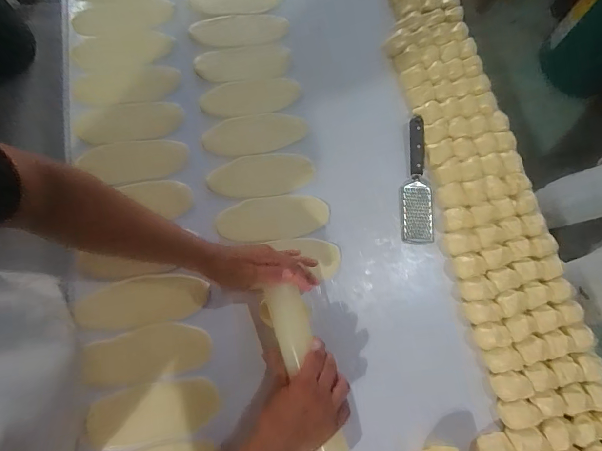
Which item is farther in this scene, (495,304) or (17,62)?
(17,62)

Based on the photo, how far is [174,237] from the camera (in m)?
0.457

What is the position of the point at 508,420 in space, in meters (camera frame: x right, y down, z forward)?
(0.302, 0.285, 0.515)

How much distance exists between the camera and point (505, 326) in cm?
54.2

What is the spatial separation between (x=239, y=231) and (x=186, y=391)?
0.250 meters

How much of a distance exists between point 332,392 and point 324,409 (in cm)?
2.3

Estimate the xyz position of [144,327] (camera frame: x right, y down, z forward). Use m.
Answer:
(-0.236, 0.153, 0.533)

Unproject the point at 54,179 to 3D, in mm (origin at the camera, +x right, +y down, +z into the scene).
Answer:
(-279, -52, 400)

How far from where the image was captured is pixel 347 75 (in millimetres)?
686

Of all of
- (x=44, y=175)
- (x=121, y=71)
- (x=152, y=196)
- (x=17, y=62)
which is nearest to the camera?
(x=44, y=175)

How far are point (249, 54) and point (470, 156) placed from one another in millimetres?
462

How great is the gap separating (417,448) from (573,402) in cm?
23.9

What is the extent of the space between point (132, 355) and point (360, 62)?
65.2 cm

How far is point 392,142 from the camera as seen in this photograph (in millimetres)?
637

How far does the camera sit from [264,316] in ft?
1.814

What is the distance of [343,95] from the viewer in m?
0.673

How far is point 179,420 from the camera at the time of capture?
50.0 cm

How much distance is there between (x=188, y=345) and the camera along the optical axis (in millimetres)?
526

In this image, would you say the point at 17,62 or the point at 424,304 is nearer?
the point at 424,304

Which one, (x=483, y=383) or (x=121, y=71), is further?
(x=121, y=71)

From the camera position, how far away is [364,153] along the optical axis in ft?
2.086

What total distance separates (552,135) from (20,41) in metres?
2.387

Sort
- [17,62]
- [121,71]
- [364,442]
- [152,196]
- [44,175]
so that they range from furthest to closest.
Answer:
[17,62], [121,71], [152,196], [364,442], [44,175]
